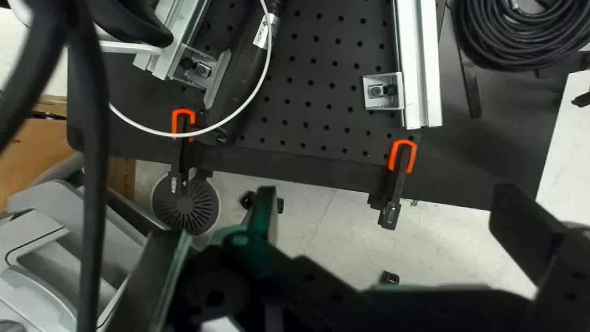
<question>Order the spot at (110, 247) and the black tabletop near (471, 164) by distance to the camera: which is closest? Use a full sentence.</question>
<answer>In the comparison between the spot at (110, 247) and the black tabletop near (471, 164), the closer to the camera is the black tabletop near (471, 164).</answer>
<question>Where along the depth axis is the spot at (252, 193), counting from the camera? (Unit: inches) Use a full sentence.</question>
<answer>Looking through the camera, the spot at (252, 193) is about 51.7 inches away.</answer>
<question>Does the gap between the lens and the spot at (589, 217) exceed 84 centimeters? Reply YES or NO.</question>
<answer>YES</answer>
